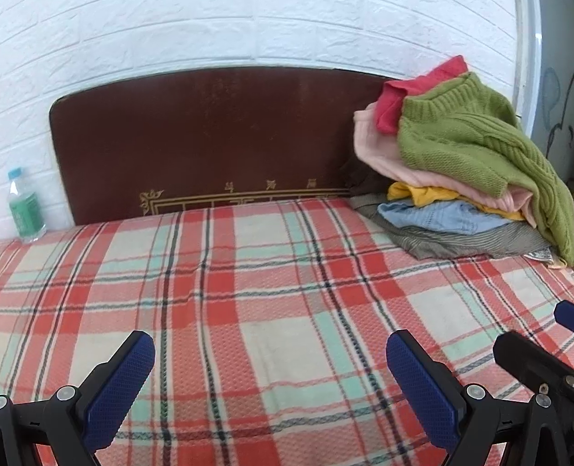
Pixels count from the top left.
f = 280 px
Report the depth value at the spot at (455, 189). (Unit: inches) 13.6 in
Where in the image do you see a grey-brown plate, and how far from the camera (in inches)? The camera can't see the grey-brown plate from here.
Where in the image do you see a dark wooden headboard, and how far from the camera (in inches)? (202, 137), 16.6 in
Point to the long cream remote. I'd need a view that shows the long cream remote, and this one doesn't.
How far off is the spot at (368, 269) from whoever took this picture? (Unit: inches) 12.9 in
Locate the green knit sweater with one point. (476, 137)
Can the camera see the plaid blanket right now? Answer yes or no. yes
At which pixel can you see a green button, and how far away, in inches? I can't find the green button in this picture.
